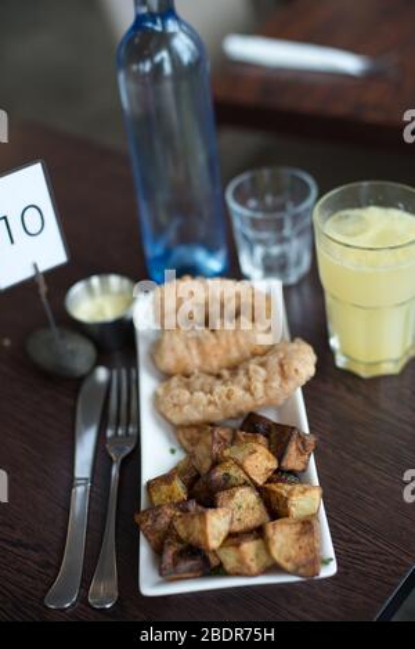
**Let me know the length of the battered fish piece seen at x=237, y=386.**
11.0cm

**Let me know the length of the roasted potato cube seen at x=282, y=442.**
4.8cm

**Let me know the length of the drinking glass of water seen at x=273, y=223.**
9.0cm

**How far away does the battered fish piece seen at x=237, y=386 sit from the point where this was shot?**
79.0cm

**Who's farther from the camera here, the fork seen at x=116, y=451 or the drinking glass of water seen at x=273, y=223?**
The drinking glass of water

